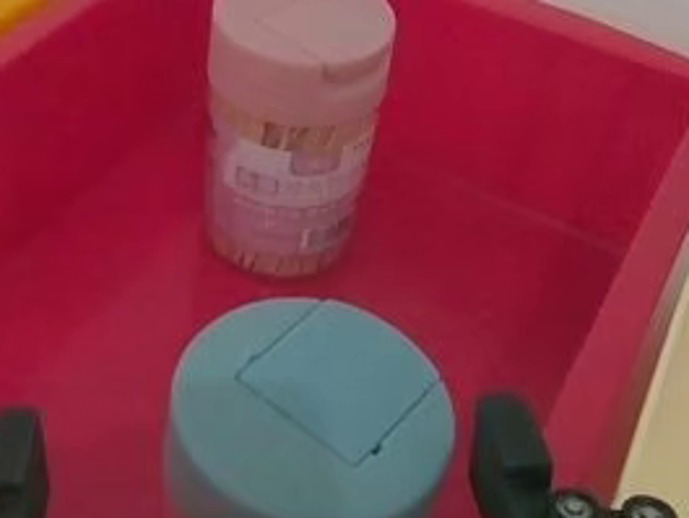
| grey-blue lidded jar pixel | column 310, row 428 |
